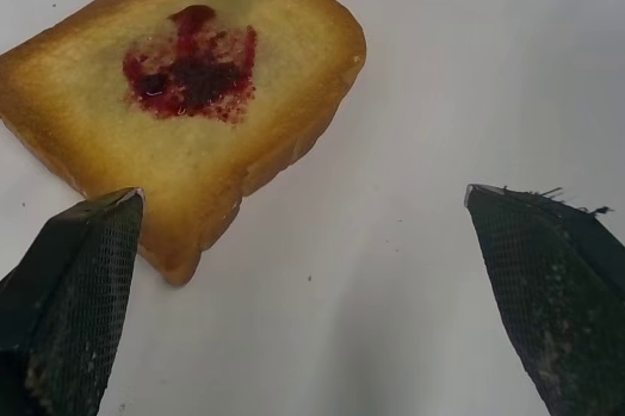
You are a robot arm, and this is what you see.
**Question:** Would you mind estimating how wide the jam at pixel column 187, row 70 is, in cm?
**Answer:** Roughly 5.0 centimetres.

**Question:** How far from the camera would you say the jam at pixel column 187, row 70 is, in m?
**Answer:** The jam at pixel column 187, row 70 sits about 0.182 metres away.

